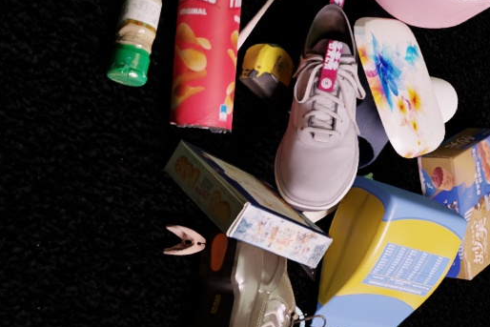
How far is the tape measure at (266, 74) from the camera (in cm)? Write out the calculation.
Edges: (265, 43), (265, 98)
True size ≈ 6.7 cm
Size in pixels = 98 − 43 = 55 px
Focal length ≈ 870 px
Distance = focal length × true size / size in pixels = 870 × 6.7 / 55 = 106.0 cm
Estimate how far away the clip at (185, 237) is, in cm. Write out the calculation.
Edges: (164, 249), (204, 249)
True size ≈ 4.4 cm
Size in pixels = 204 − 164 = 40 px
Distance = focal length × true size / size in pixels = 870 × 4.4 / 40 = 95.7 cm
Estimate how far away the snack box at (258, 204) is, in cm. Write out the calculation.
Edges: (169, 159), (320, 260)
True size ≈ 19.9 cm
Size in pixels = √((320 − 169)² + (260 − 159)²) = 182 px
Distance = focal length × true size / size in pixels = 870 × 19.9 / 182 = 95.1 cm
